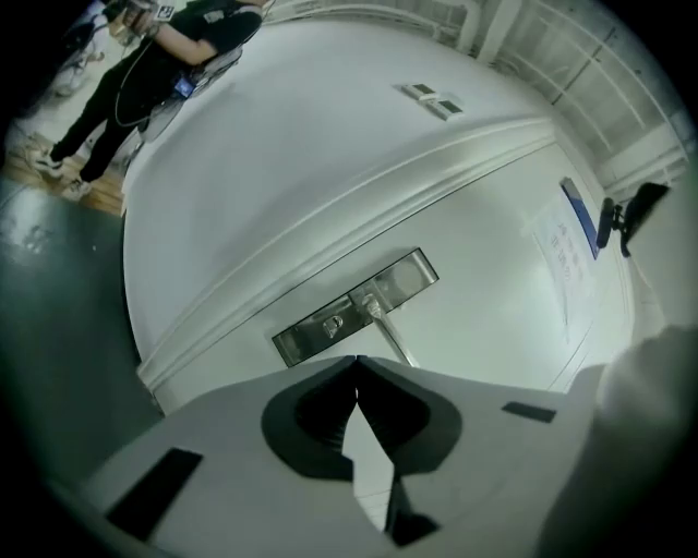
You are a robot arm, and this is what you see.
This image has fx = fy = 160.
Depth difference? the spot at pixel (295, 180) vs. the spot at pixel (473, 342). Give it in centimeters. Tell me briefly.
5.4 cm, approximately.
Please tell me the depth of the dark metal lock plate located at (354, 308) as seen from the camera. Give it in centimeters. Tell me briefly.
Roughly 27.9 cm from the viewpoint.
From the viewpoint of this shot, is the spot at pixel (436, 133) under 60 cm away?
yes
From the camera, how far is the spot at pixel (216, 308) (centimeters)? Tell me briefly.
The camera is 31.0 cm from the spot at pixel (216, 308).
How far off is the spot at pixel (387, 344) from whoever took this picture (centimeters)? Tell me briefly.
Looks like 28.1 cm.
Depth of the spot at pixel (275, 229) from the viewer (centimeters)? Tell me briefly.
That's 29.6 cm.
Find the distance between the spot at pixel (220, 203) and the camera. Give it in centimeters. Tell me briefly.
The depth is 32.9 cm.
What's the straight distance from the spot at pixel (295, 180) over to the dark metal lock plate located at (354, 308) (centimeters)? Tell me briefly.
Looks like 30.0 cm.
